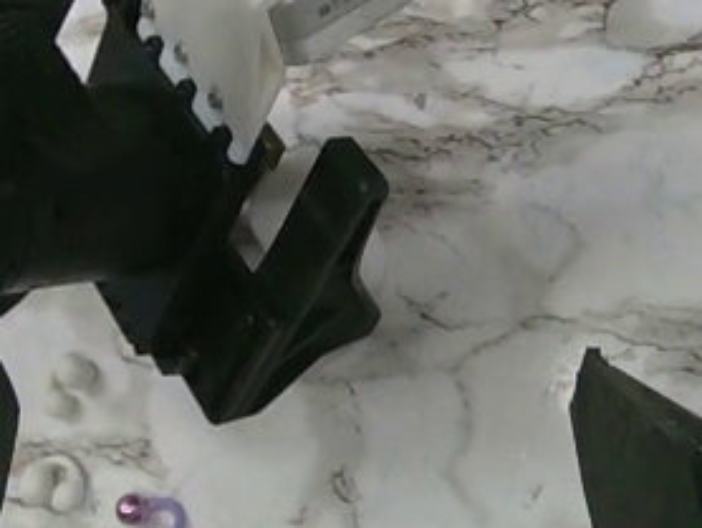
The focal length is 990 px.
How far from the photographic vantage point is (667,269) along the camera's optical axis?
1.107ft

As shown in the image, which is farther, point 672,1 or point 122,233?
point 672,1

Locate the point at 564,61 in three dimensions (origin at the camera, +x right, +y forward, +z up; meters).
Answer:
(0.080, 0.374, 0.076)

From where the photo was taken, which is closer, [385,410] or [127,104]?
[127,104]

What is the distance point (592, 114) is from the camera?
0.363m

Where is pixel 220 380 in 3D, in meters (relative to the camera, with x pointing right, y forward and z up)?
(-0.040, 0.300, -0.035)

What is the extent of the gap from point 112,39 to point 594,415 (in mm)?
202

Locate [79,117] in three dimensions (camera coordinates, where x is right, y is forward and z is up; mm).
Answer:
(-66, 238, 35)

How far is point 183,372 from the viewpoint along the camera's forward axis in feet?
1.019

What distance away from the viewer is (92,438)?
40.9 centimetres

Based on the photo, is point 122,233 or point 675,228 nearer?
point 122,233

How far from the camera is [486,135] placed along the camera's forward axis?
378mm

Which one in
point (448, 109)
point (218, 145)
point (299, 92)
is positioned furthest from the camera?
point (299, 92)

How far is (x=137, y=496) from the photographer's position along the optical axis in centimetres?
38.5

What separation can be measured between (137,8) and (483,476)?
7.48 inches

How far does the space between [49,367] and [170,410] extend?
0.220 ft

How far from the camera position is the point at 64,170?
245 millimetres

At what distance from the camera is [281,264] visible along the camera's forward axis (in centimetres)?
28.3

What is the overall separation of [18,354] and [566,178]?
24.8 cm

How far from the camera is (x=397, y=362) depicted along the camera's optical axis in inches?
14.41

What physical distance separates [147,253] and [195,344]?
40 mm

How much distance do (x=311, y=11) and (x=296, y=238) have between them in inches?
2.69

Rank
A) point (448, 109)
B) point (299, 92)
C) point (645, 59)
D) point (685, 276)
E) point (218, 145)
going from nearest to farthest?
point (218, 145), point (685, 276), point (645, 59), point (448, 109), point (299, 92)
